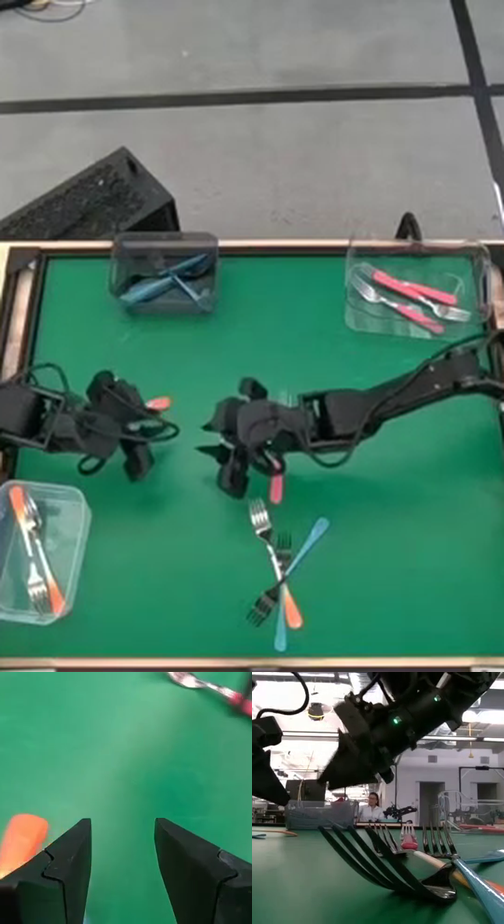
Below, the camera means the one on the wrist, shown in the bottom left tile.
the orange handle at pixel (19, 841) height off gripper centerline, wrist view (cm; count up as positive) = -2.8
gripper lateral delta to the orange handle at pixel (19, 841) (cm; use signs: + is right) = -6.0
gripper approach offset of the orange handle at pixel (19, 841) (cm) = 3.5
